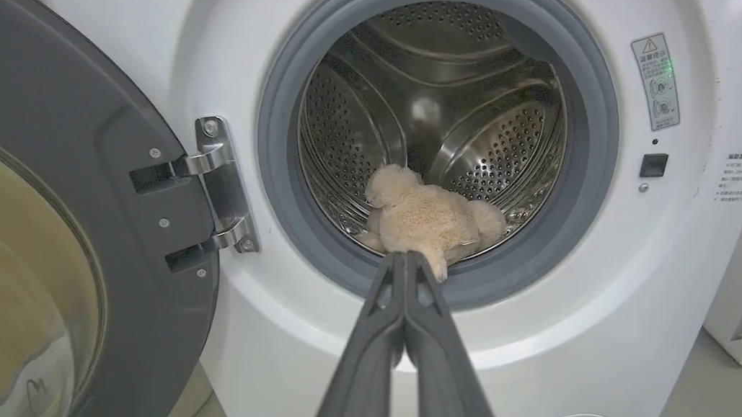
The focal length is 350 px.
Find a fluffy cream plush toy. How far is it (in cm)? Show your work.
Location: (425, 220)
Endpoints: (368, 201), (481, 249)
Span in pixels = √((481 − 368)² + (249 − 201)²) = 123 px
True span ≈ 16.9 cm
Depth = focal length × true span ÷ span in pixels = 350 × 16.9 ÷ 123 = 48.1 cm
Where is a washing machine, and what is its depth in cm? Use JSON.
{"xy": [182, 118], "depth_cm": 31.3}
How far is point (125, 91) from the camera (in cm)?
25.3
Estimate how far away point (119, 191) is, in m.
0.264
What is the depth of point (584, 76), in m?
0.291
